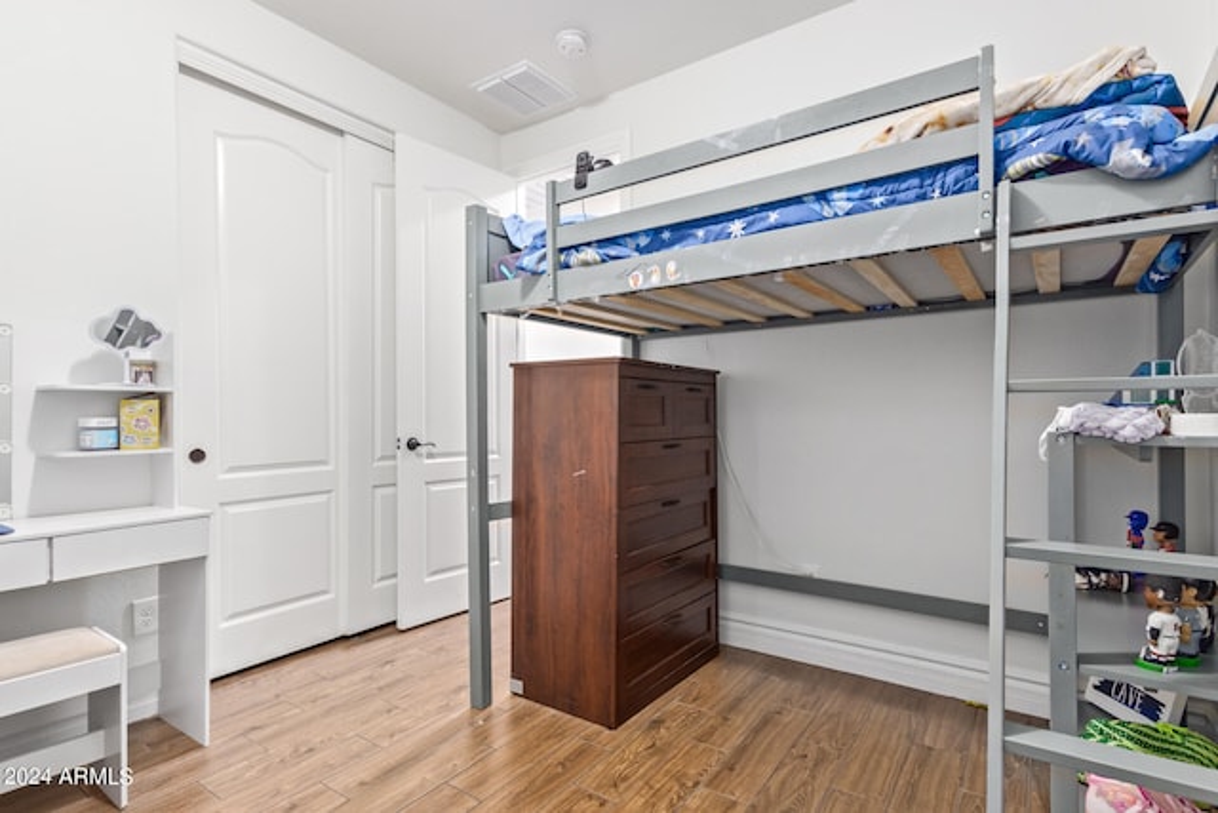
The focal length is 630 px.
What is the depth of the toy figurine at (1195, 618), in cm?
171.2
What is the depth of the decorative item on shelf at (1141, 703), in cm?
187.7
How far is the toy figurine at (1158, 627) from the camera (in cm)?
160.2
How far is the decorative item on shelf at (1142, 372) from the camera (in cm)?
182.9
